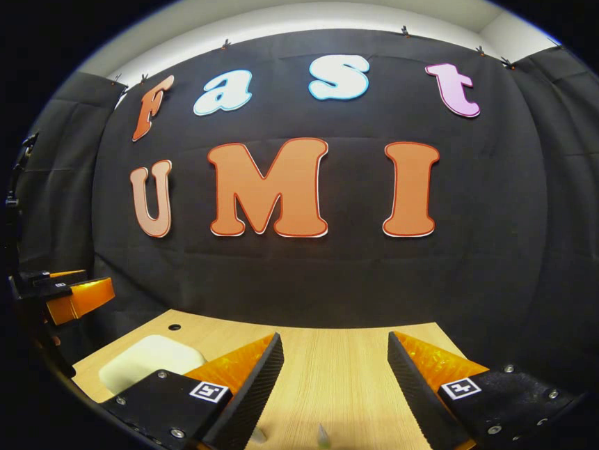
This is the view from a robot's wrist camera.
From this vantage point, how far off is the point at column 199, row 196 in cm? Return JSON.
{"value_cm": 65.6}
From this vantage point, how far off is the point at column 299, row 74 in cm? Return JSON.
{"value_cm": 54.6}
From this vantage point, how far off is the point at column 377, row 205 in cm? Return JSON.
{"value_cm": 58.2}
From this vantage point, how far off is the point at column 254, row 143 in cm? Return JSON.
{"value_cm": 59.7}
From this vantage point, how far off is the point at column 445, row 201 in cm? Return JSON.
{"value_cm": 55.3}
